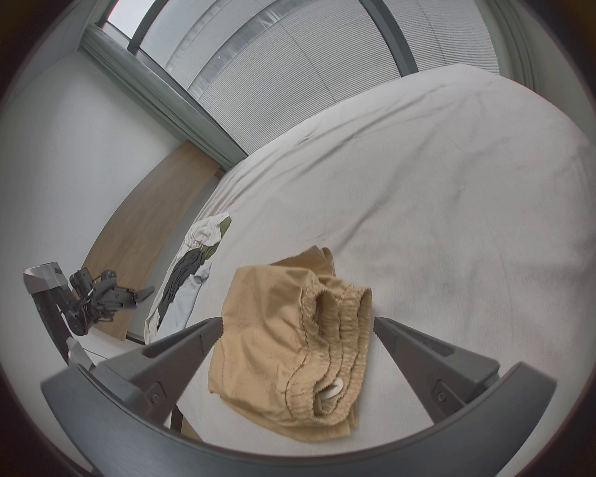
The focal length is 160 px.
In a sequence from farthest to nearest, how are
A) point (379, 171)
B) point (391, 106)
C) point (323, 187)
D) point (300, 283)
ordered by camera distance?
point (391, 106), point (323, 187), point (379, 171), point (300, 283)

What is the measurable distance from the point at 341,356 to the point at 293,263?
0.495ft

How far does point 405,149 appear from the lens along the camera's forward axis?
260mm

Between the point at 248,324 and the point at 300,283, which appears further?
the point at 248,324

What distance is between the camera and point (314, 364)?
5.91 inches

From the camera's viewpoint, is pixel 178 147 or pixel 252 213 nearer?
pixel 252 213

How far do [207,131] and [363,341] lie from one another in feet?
4.938

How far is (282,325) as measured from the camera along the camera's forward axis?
18.9 centimetres

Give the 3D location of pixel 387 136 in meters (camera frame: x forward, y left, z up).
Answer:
(0.314, -0.215, 0.244)

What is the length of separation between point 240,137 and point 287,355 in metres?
1.504

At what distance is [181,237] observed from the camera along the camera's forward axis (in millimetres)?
984

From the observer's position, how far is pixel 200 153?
1.176 m

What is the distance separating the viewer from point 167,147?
998 mm

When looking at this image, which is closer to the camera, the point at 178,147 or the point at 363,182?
the point at 363,182

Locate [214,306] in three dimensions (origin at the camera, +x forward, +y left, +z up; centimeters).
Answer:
(35.5, 20.4, -16.6)

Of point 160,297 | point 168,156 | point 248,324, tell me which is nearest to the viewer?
point 248,324

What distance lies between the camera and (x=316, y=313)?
0.155 m

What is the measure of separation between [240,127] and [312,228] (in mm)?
1309

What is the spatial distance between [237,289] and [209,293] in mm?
197

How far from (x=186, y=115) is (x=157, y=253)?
1030 millimetres

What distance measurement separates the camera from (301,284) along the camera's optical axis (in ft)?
0.644

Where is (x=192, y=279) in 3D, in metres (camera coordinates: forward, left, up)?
(0.470, 0.347, -0.132)

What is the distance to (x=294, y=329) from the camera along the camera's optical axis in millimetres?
183
